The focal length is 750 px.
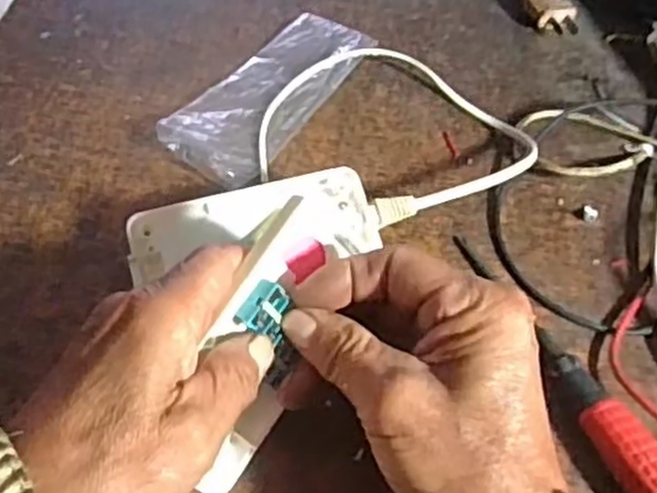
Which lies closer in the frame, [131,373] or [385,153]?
[131,373]

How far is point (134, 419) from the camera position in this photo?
245 millimetres

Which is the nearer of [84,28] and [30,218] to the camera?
[30,218]

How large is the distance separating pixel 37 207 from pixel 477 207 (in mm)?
253

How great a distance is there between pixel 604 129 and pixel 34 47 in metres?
0.38

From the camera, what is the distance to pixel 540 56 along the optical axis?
1.834 ft

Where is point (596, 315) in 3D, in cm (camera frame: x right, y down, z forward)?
(13.4, 3.6, 41.1)

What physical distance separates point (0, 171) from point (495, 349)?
30.1 centimetres

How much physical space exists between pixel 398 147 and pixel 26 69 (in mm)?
252

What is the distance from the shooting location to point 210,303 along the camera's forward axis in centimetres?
27.9

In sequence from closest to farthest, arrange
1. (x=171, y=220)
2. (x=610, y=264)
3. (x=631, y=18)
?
(x=171, y=220) < (x=610, y=264) < (x=631, y=18)

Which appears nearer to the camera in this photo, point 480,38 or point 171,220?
point 171,220

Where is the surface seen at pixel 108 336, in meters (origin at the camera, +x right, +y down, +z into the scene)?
(-0.078, 0.032, 0.257)

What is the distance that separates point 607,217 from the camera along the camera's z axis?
1.517ft

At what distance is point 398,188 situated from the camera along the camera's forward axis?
1.502ft

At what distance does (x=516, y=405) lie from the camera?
0.901 feet

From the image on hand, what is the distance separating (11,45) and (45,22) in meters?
0.03

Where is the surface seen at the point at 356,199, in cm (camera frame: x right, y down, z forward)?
(1.3, -2.5, 40.2)

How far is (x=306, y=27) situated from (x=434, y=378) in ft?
1.10

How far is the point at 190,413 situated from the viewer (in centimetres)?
25.5

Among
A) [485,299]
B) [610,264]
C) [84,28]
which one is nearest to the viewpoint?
[485,299]

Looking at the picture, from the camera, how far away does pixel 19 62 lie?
1.592 ft

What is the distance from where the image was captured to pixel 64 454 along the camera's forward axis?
23.6 cm
